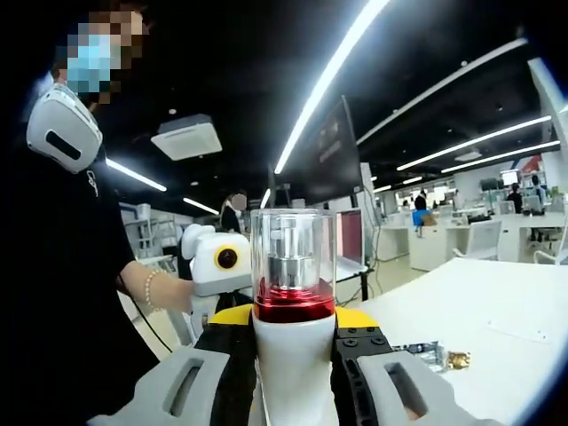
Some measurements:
Question: Depth reading at point (403, 264)?
Answer: Approx. 304 centimetres.

Question: point (400, 119) or point (386, 137) nearer to camera
Answer: Point (400, 119).

Question: Ranking point (299, 218) and point (405, 142) by distance from the camera, which comes out farther?
Answer: Point (405, 142).

